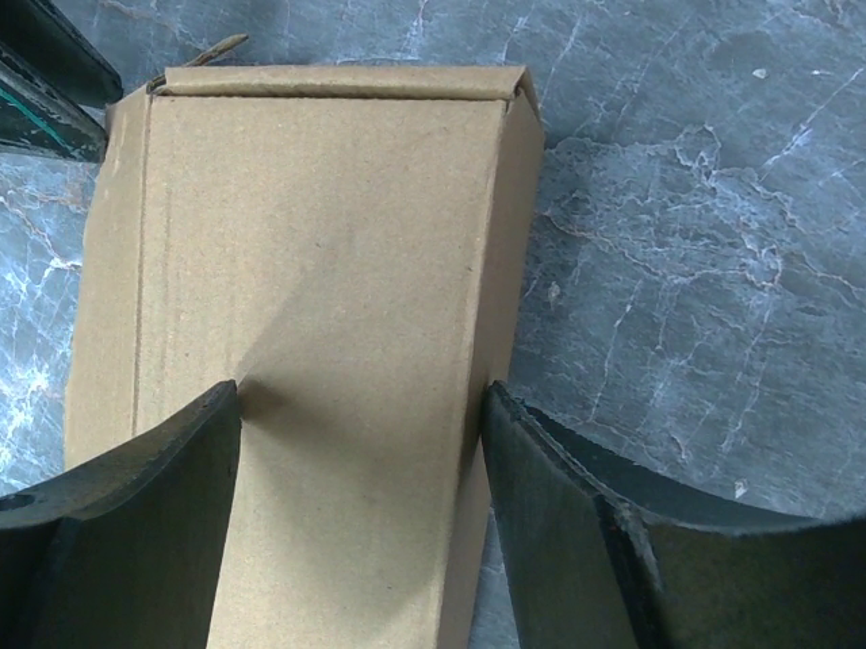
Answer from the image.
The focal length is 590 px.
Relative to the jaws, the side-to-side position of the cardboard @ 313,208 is 11 mm to the left.
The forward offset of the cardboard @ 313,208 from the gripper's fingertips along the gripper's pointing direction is 27 mm.
